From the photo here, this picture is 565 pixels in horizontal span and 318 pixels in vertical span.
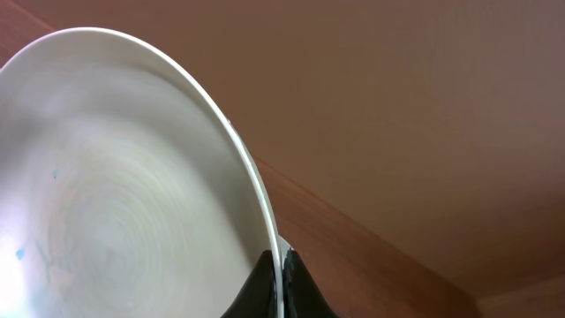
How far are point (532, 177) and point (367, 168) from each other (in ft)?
0.935

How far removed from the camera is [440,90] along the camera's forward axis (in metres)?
0.416

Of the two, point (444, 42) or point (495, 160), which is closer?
point (444, 42)

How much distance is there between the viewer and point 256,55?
411 millimetres

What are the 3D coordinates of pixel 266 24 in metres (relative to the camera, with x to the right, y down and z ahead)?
(-0.018, -0.179, 0.383)

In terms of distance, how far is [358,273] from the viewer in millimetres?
524

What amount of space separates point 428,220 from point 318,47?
0.432 meters

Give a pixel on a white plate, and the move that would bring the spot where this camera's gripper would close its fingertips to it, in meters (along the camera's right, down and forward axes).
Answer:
(115, 185), offset (-0.070, -0.023, 0.027)

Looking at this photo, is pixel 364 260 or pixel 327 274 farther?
pixel 364 260

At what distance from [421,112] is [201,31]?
348 millimetres

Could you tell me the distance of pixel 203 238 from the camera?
0.366ft

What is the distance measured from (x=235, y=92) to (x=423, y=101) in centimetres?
28.8

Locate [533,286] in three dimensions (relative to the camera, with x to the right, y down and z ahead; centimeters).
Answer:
(60.7, 30.8, 68.0)

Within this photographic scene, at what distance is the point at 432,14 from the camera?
356mm

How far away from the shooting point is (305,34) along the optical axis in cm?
38.6

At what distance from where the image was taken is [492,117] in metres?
0.434

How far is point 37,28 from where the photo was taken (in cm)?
40.2

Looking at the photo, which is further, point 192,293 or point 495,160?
point 495,160
